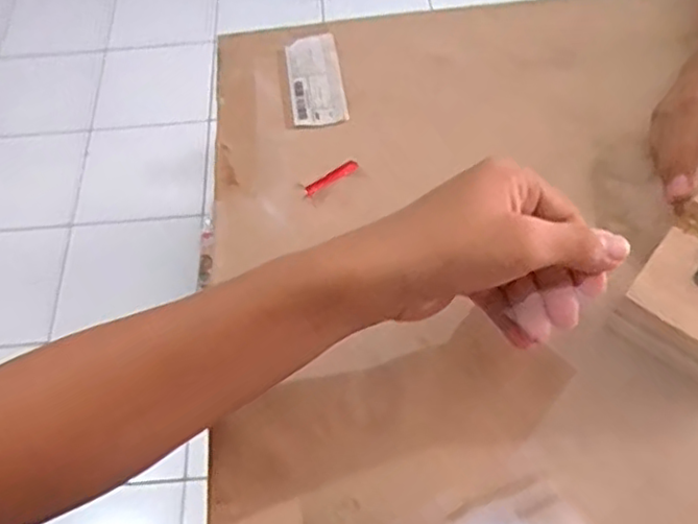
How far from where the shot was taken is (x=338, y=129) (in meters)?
0.522

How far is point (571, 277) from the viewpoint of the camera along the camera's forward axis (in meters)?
0.364

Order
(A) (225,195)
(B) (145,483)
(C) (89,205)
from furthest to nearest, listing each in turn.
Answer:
(C) (89,205)
(B) (145,483)
(A) (225,195)

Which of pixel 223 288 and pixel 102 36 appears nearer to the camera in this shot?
pixel 223 288

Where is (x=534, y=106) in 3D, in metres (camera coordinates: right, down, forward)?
(0.131, -0.110, 0.505)

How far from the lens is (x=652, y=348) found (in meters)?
0.379

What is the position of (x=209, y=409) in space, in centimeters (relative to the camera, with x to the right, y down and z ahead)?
(-6.9, 7.3, 34.8)

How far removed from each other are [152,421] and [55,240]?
167.4 centimetres

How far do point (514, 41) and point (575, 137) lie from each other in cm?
9.4

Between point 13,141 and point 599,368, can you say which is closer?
point 599,368

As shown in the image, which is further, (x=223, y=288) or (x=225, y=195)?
(x=225, y=195)

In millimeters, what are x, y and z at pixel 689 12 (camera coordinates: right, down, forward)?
(265, -194, 557)

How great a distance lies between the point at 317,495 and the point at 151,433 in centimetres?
9.1

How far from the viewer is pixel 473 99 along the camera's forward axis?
0.509 metres

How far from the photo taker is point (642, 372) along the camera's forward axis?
1.237 feet

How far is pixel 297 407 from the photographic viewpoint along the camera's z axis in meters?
0.396

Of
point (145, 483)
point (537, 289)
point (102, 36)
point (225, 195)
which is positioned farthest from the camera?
point (102, 36)

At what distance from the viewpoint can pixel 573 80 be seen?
0.518m

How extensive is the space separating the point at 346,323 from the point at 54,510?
171 millimetres

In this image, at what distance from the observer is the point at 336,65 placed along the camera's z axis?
1.872ft

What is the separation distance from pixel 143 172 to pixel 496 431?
5.632 feet

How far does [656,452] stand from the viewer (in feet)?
1.195

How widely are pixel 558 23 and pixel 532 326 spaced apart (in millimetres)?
297
